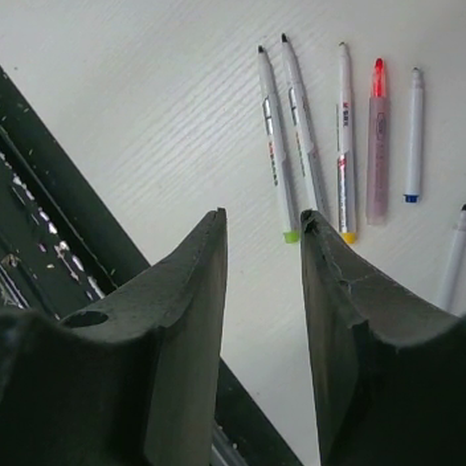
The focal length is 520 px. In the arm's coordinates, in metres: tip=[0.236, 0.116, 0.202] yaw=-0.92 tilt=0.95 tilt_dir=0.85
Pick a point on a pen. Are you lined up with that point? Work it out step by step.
Pen: pixel (265, 72)
Going straight down, the gripper lands at: (343, 197)
Gap right in the picture ≈ -0.052 m
Gap up in the picture ≈ 0.084 m
Picture right, in the arm's axes = (cos(yaw), sin(yaw)) = (cos(-0.92), sin(-0.92)) = (0.606, -0.796)
Picture up, in the arm's axes = (-sin(yaw), cos(yaw)) = (0.796, 0.606)
Move = gap right * picture right + gap up * picture up = -0.052 * (0.606, -0.796) + 0.084 * (0.796, 0.606) = (0.035, 0.092) m
Goal = tip + move = (0.236, 0.116) + (0.035, 0.092) = (0.271, 0.208) m
Length of the move = sqrt(0.035^2 + 0.092^2) = 0.098 m
Lined up (within 0.02 m)? 0.098 >= 0.02, so no
